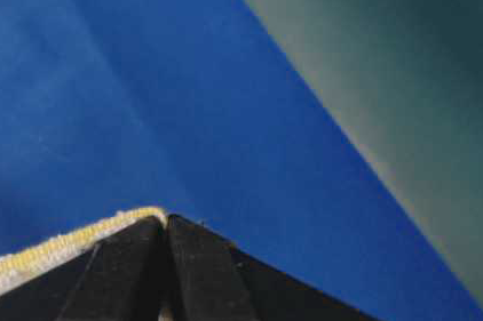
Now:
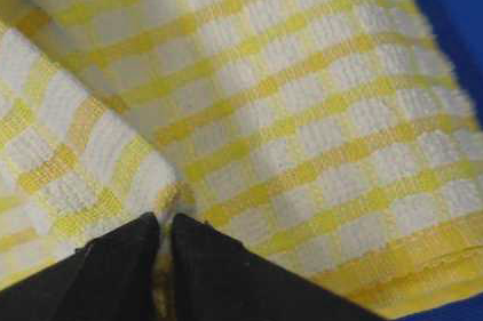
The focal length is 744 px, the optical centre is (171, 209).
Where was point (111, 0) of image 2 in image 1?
out of view
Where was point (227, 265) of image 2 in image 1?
on the gripper
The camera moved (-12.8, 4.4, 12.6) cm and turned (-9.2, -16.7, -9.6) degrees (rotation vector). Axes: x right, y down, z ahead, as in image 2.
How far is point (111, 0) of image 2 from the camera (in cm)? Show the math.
Match in image 1: out of view, so can't triangulate
Depth by eye: about 24.6 cm
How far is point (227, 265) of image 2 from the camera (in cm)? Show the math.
Match in image 1: it moves with the camera, so can't triangulate
Depth by eye: about 11.2 cm
